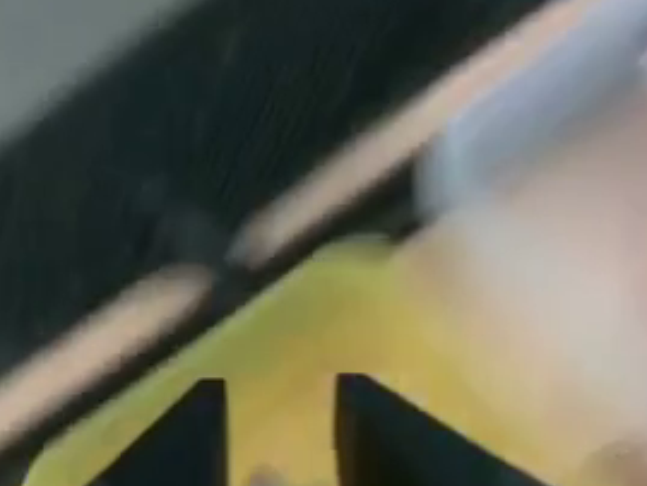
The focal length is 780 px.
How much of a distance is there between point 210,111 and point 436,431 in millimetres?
620

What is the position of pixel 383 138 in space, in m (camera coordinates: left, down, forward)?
(-0.021, -0.038, 0.296)

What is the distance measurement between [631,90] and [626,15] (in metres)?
0.04

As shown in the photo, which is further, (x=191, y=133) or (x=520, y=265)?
(x=191, y=133)

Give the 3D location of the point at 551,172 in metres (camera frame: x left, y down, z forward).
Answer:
(-0.078, -0.024, 0.289)

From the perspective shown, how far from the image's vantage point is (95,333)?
0.893ft

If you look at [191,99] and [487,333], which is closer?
[487,333]

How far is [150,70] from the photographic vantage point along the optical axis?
70.8cm

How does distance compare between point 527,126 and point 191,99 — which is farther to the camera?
point 191,99

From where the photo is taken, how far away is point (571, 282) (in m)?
0.27

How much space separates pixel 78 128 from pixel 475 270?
512 mm

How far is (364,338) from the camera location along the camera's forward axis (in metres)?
0.27

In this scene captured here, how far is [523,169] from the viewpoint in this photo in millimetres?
290

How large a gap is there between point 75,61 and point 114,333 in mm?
1148

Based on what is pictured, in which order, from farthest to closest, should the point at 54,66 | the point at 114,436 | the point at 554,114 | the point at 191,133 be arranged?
the point at 54,66 > the point at 191,133 > the point at 554,114 > the point at 114,436

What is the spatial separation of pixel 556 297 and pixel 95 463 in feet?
0.52

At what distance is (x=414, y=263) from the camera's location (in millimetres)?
281

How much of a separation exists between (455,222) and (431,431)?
0.20 meters

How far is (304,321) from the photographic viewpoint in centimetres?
24.6

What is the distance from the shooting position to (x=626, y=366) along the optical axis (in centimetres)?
26.2

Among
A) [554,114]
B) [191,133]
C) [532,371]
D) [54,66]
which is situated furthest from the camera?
[54,66]

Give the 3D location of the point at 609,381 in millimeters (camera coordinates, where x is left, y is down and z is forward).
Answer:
(-89, 44, 260)

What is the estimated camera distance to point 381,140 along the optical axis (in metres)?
0.30
